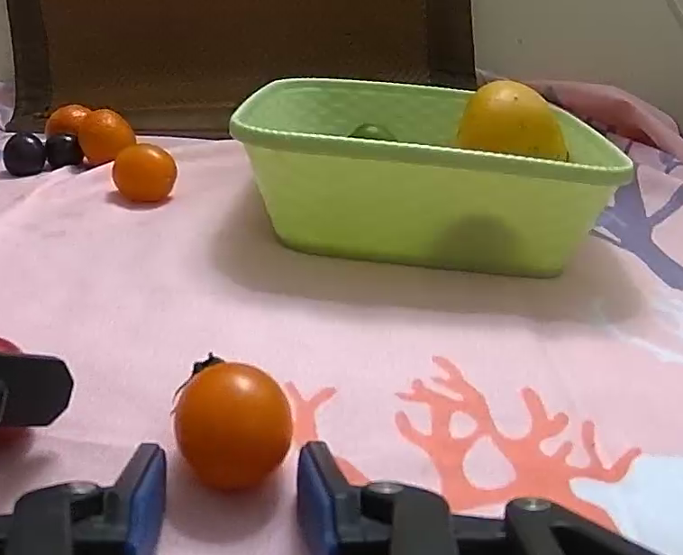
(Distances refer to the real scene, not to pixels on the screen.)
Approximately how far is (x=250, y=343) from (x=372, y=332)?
42 mm

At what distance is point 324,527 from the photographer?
0.338 feet

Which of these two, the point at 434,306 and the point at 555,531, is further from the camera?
the point at 434,306

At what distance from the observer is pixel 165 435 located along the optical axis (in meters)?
0.175

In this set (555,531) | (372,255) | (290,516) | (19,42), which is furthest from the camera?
(19,42)

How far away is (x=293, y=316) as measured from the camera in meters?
0.234

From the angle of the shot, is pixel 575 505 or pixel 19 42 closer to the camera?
pixel 575 505

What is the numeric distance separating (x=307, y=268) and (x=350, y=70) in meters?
0.291

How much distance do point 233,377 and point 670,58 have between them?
0.538 metres

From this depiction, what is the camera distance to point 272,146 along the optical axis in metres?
0.248

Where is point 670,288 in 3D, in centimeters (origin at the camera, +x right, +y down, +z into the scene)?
(15.1, 0.4, 28.0)

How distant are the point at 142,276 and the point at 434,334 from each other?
0.113 meters

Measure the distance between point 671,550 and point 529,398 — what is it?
0.222 ft

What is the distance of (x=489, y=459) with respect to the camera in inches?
6.91

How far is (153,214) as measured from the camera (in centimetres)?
31.2

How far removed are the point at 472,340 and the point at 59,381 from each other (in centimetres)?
13.6

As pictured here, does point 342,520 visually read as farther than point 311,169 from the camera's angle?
No

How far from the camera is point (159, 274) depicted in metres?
0.256

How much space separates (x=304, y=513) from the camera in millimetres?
134

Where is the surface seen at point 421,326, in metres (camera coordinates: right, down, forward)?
(0.028, 0.017, 0.234)

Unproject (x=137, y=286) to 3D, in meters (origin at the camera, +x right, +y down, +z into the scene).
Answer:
(-0.077, 0.003, 0.247)

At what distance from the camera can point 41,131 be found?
46.1 cm

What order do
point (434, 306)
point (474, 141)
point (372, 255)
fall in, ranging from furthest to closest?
point (474, 141), point (372, 255), point (434, 306)
